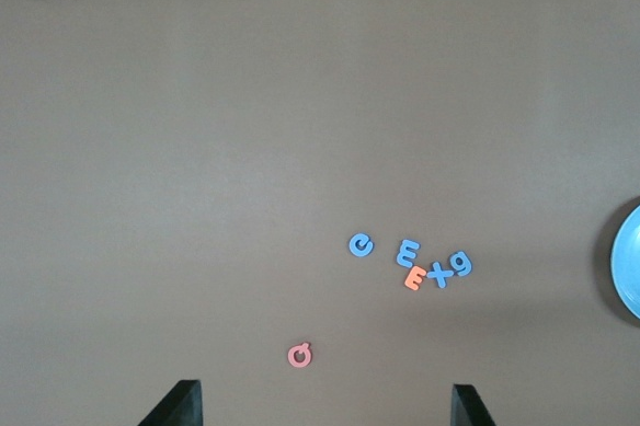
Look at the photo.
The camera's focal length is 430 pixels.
Q: How far does the TCP still need to travel forward to reach the level of the orange letter @ <414, 277>?
A: about 17 in
Q: I'm trying to aim at the blue letter @ <406, 255> — tell me the sideways and up/down shift.
A: right: 3 in; up: 0 in
Q: How far in front of the tool tip does the blue letter @ <406, 255> sit along the approach axis, ignoring sideways offset?
A: about 17 in
Q: Say whether the arm needs to shift left or right to align with the orange letter @ <414, 277>.
A: right
